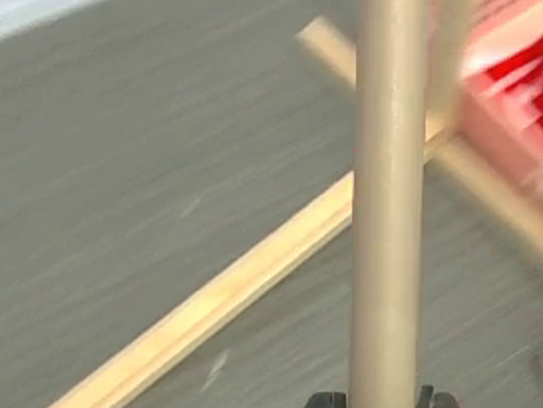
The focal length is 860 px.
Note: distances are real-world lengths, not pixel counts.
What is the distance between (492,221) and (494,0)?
17.8cm

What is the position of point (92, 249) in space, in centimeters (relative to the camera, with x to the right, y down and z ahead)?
(-12.1, 3.3, 61.4)

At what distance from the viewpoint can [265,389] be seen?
1.806 feet

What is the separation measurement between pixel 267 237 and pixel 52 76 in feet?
0.793

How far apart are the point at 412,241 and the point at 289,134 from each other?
537mm

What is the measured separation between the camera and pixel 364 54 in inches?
4.88

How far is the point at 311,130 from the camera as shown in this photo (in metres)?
0.656

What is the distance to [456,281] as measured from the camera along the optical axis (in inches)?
22.90

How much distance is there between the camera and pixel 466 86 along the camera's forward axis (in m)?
0.578

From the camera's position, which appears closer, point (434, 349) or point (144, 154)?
point (434, 349)

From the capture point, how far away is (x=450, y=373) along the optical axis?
54.7cm

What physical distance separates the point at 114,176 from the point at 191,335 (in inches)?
5.88

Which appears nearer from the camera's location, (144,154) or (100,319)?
(100,319)

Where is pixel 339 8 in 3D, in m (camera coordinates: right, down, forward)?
(0.057, -0.156, 0.718)

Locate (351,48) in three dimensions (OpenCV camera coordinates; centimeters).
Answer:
(6.5, -12.0, 69.4)

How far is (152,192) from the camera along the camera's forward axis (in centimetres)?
63.6

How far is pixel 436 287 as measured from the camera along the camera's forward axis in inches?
22.84

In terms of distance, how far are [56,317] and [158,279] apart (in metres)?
0.070

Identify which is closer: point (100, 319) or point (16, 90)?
point (100, 319)

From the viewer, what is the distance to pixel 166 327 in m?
0.528

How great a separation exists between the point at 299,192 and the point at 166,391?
0.172 metres
